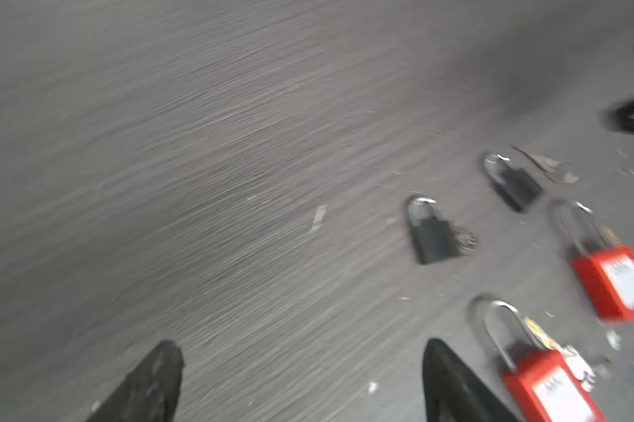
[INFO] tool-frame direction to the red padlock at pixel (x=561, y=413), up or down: down
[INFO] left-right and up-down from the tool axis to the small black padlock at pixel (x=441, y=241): 0.118 metres to the right, then 0.083 metres down
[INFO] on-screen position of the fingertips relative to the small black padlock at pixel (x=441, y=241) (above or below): below
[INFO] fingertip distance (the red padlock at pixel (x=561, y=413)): 0.230 metres
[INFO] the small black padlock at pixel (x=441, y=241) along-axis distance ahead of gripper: 0.156 metres
